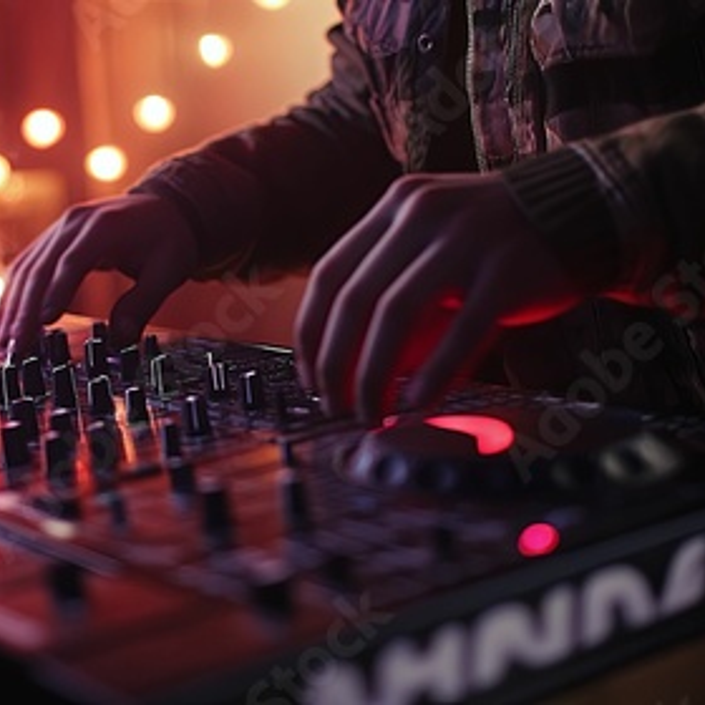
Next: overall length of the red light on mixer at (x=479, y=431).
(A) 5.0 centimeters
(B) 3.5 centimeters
(A)
